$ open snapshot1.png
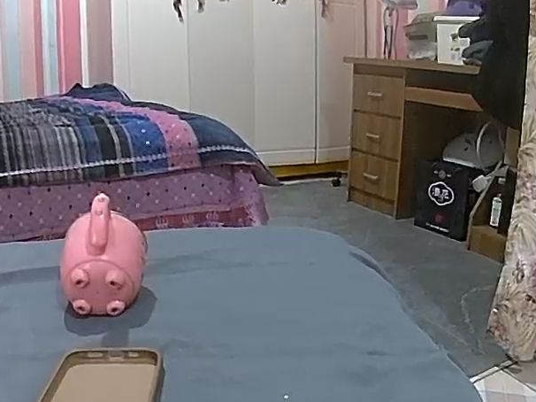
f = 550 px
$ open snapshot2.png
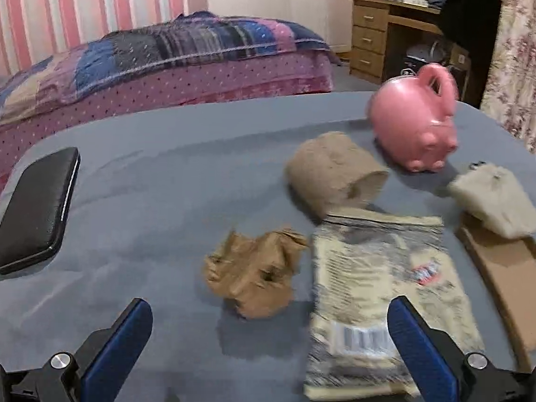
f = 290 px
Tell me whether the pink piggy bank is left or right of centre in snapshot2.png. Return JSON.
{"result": "right"}
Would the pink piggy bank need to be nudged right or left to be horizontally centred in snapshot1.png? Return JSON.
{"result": "right"}
